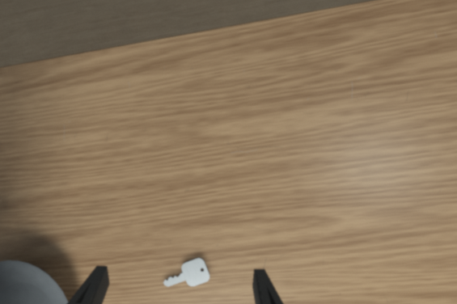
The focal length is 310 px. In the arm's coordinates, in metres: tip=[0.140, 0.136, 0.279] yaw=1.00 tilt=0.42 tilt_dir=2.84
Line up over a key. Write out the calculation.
Key: at (191, 273)
Spot straight below the gripper: (216, 202)
Gap right in the picture ~ -0.025 m
Gap up in the picture ~ -0.076 m
Picture right, in the arm's axes = (cos(yaw), sin(yaw)) = (cos(1.00), sin(1.00)) = (0.540, 0.841)
Picture up, in the arm's axes = (-sin(yaw), cos(yaw)) = (-0.841, 0.540)
Move = gap right * picture right + gap up * picture up = -0.025 * (0.540, 0.841) + (-0.076) * (-0.841, 0.540) = (0.050, -0.062) m
Target = tip + move = (0.140, 0.136) + (0.050, -0.062) = (0.190, 0.074) m
Distance to move = sqrt(0.050**2 + (-0.062)**2) = 0.080 m
Lined up before the move (within 0.02 m)? 0.080 >= 0.02, so no
